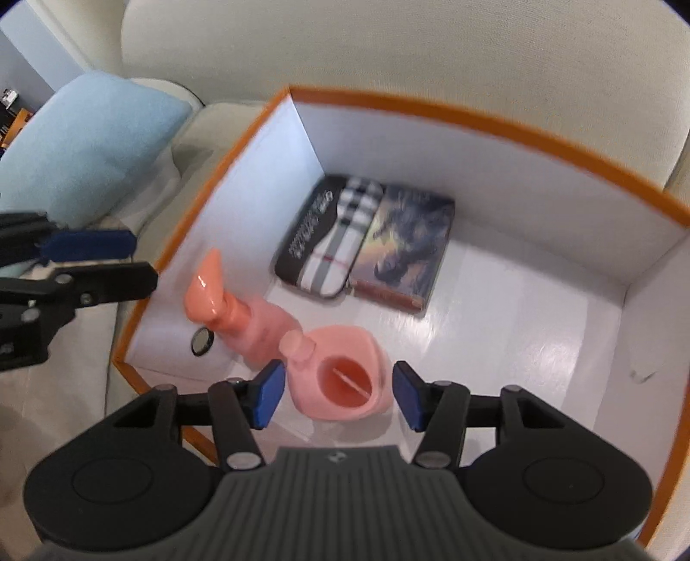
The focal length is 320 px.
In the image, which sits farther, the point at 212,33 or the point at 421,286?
the point at 212,33

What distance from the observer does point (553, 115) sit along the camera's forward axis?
210 millimetres

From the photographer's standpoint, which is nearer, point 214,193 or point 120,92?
point 214,193

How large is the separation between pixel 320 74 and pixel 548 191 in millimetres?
301

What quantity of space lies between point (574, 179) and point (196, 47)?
0.502 m

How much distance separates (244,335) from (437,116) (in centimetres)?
16.2

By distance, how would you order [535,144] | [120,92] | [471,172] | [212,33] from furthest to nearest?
[212,33] → [120,92] → [471,172] → [535,144]

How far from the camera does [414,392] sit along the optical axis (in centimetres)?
9.6

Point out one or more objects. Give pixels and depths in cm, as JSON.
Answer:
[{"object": "dark picture box", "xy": [405, 246], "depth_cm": 20.7}, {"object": "plaid case", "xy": [332, 233], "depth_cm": 23.1}, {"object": "orange box", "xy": [495, 125], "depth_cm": 12.4}, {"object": "small round disc", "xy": [202, 340], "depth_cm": 20.5}]

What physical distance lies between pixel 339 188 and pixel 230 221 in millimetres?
92

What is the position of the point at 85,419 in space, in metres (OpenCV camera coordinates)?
(-0.260, 0.129, 0.249)

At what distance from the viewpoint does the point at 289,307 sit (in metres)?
0.244

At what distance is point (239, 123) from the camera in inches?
14.23

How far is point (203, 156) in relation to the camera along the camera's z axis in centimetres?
35.5

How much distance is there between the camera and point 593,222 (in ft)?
0.436

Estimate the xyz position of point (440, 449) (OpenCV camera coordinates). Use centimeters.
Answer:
(2.3, 3.2, 6.1)

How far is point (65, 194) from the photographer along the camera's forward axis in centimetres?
24.7

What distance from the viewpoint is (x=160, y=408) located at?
7.3cm
